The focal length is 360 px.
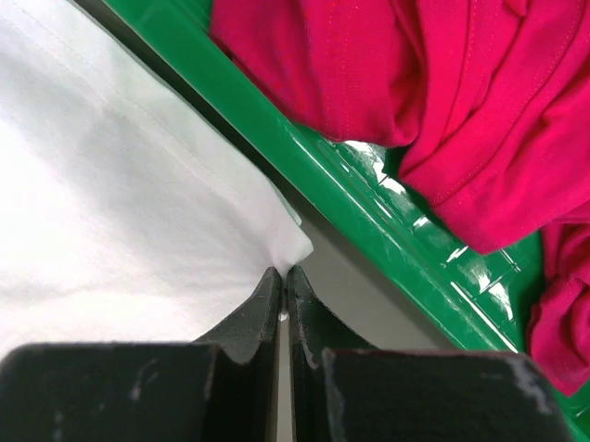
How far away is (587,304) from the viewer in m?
0.18

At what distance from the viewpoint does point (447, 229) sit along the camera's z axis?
178 millimetres

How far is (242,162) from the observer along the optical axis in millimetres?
147

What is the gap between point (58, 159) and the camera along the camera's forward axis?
0.468 ft

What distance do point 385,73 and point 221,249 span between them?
0.319 feet

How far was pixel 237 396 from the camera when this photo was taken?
1.64 inches

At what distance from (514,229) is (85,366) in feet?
0.57

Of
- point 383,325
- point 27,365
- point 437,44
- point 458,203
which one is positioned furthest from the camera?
point 383,325

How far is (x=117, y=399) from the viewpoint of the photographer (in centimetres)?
3.0

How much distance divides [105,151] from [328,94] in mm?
91

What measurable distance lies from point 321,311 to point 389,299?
102mm

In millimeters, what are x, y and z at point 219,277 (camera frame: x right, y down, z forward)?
(-34, 25, 162)

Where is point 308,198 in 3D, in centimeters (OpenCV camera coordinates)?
(0.4, -0.6, 10.4)

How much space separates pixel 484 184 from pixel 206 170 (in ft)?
0.38

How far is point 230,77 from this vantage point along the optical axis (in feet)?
0.31

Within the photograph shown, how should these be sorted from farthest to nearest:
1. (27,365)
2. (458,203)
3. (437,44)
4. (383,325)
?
(383,325) > (458,203) > (437,44) > (27,365)

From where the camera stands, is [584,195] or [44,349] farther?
[584,195]

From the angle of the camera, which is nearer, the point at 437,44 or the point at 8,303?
the point at 437,44

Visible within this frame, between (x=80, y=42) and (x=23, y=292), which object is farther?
(x=23, y=292)

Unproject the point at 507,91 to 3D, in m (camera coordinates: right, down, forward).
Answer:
(0.090, -0.055, 0.152)

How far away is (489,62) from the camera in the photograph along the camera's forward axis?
0.461ft

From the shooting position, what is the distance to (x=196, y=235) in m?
0.16

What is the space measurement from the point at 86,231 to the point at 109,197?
0.02 metres
